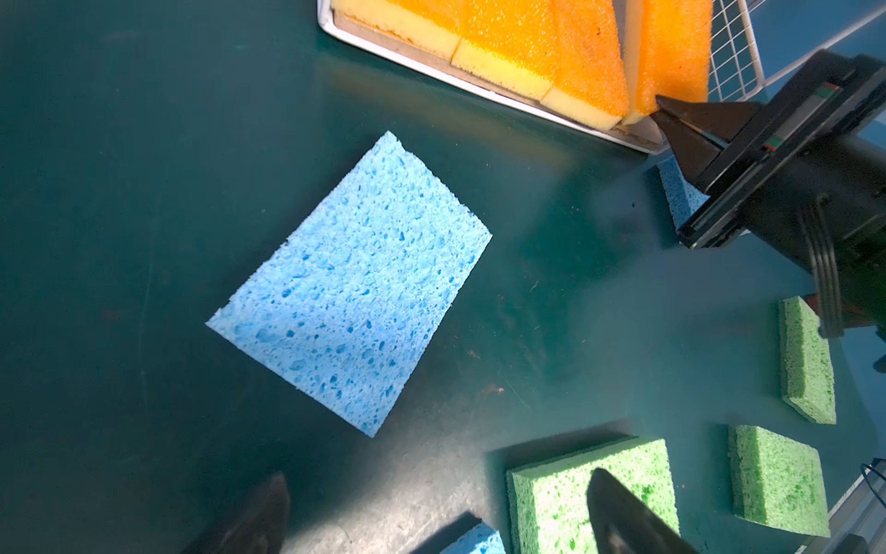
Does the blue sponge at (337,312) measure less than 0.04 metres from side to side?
no
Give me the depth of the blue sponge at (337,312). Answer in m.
approx. 0.132 metres
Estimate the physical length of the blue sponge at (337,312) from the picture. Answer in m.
approx. 0.116 metres
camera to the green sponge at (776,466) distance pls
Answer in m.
approx. 0.261 metres
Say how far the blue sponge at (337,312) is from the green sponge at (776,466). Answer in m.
approx. 0.375 metres
